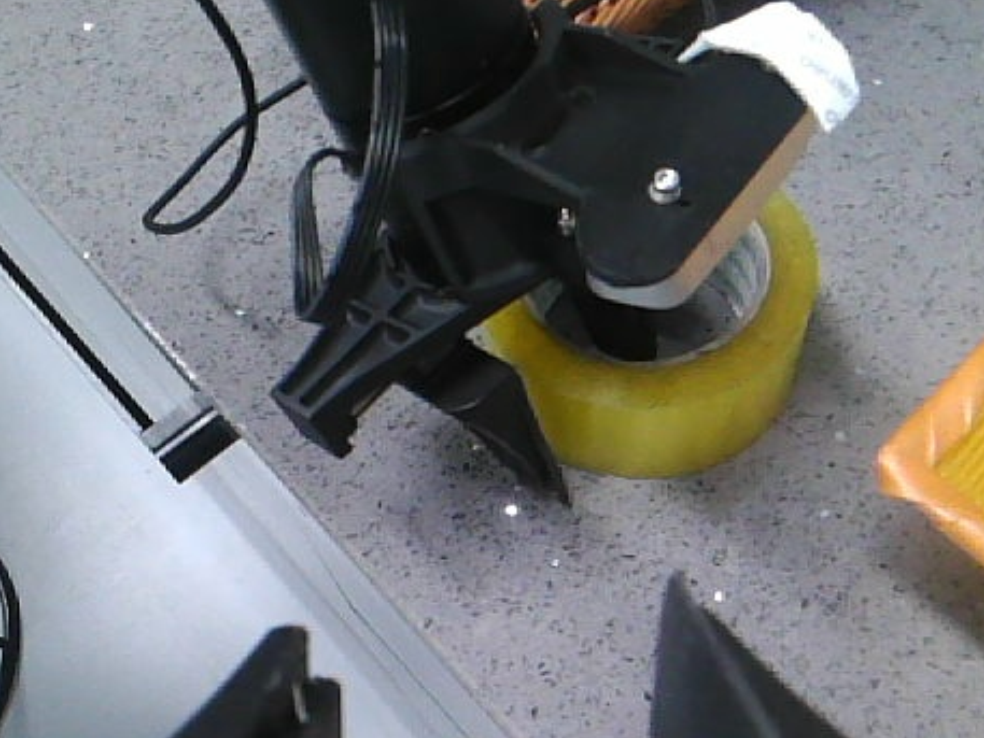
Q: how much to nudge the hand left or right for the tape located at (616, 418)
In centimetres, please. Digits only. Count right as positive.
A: 4.1
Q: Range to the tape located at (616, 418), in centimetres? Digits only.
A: 32.9
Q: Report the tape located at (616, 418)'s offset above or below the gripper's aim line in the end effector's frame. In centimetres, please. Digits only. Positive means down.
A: 4.8
